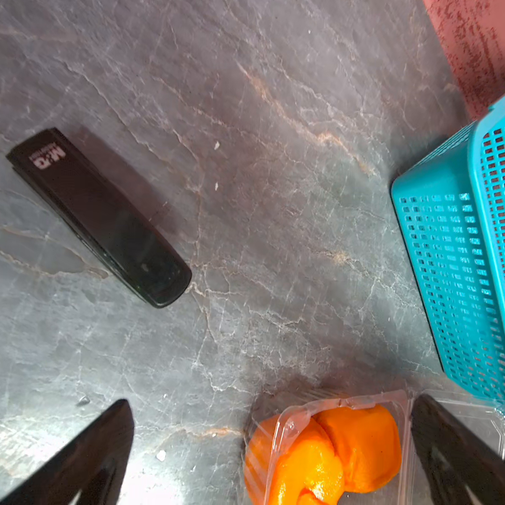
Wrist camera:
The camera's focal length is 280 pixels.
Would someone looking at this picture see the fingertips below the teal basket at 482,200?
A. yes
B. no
A

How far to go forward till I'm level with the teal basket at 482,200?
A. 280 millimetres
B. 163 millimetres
B

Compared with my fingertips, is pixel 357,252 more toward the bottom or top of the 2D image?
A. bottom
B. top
B

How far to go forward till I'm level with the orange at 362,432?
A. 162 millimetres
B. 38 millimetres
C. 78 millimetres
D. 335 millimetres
C

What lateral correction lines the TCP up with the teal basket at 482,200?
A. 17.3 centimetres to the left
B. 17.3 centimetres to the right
B

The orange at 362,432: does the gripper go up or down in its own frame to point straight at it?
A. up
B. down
B

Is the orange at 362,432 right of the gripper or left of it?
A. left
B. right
B

